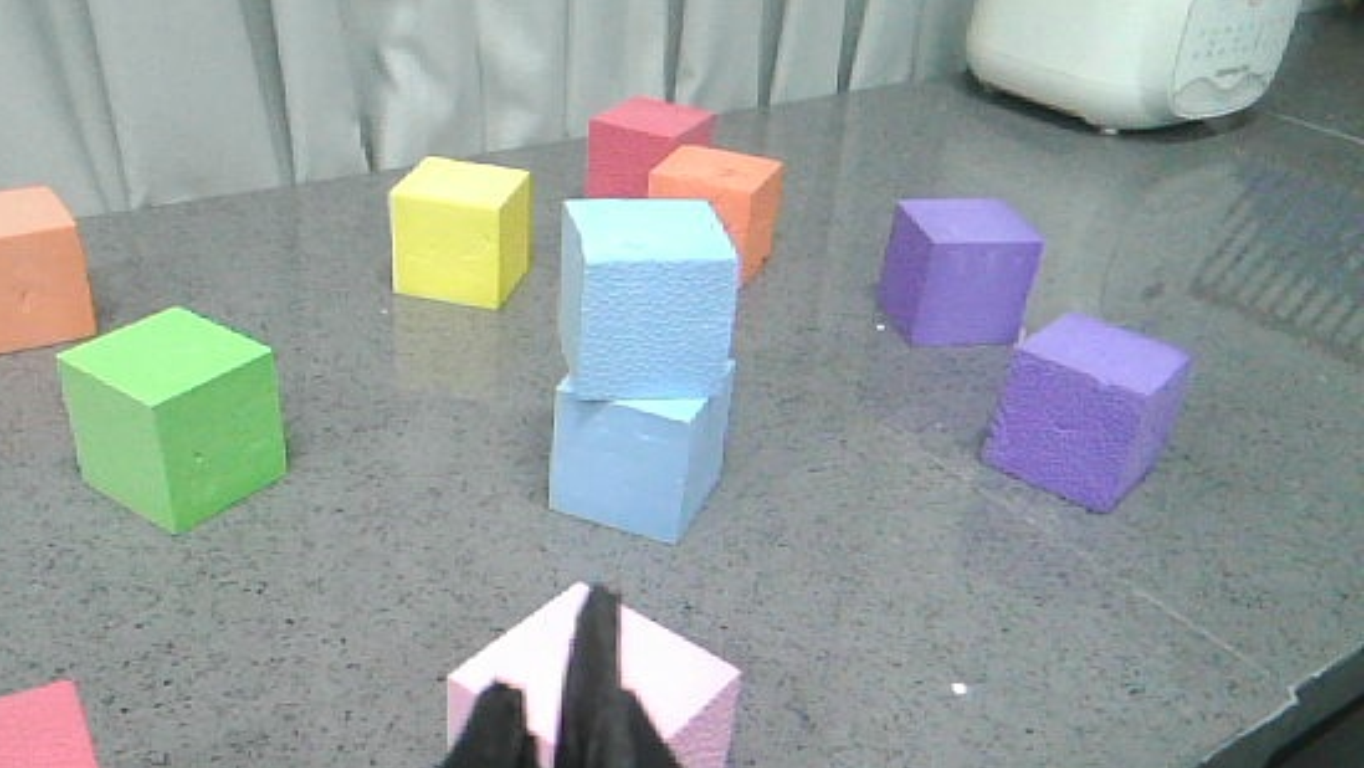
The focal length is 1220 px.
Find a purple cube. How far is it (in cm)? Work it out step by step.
Pixel: (1091, 401)
Edges: (1060, 492), (1115, 327)
Apparent size = √((1115 − 1060)² + (492 − 327)²) = 174 px
True size ≈ 7.9 cm
Depth = focal length × true size ÷ apparent size = 1220 × 7.9 ÷ 174 = 55.4 cm
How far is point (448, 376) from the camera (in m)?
0.614
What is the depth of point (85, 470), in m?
0.518
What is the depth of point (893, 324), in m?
0.685
